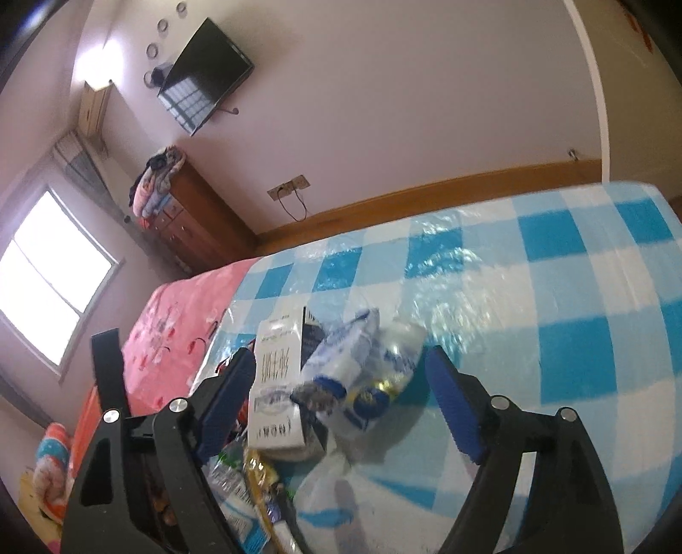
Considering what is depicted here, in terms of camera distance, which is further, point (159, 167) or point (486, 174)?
point (159, 167)

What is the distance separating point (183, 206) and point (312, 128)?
1.131m

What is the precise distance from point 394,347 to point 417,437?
0.064 metres

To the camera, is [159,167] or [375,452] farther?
[159,167]

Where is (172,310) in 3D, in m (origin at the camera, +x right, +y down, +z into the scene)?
(-0.702, 0.114, 0.911)

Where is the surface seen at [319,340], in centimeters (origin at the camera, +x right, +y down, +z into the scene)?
(-2.2, 5.0, 22.5)

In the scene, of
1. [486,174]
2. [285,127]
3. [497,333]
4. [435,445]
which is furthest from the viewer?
[285,127]

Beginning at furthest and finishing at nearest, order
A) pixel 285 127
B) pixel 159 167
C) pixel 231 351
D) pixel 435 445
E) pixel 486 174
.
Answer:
pixel 159 167 → pixel 285 127 → pixel 486 174 → pixel 231 351 → pixel 435 445

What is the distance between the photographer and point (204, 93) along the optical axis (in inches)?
40.23

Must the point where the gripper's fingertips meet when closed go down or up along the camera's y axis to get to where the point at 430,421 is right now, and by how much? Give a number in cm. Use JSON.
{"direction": "down", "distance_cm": 5.4}

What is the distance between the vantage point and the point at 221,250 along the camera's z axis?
1941 millimetres

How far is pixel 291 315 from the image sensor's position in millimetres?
241

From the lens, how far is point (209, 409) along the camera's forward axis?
6.9 cm

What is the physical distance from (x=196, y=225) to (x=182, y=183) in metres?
0.355

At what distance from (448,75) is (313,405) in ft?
3.902

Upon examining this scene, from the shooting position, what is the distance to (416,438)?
0.478ft

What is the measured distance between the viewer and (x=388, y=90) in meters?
0.914

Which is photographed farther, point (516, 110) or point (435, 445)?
point (516, 110)

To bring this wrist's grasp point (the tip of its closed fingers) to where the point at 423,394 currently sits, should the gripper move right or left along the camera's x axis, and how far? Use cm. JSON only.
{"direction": "right", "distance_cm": 5.3}

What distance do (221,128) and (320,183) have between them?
0.749 metres

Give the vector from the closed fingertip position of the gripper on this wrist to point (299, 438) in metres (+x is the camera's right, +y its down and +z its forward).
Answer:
(-0.032, 0.071, 0.027)

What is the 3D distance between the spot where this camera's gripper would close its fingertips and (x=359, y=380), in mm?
33

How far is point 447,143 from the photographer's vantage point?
1036 mm

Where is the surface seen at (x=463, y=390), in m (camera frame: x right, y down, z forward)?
(0.039, 0.035, 0.074)

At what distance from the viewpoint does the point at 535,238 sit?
0.586 ft

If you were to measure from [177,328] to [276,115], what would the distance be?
3.765ft

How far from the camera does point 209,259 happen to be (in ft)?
6.986
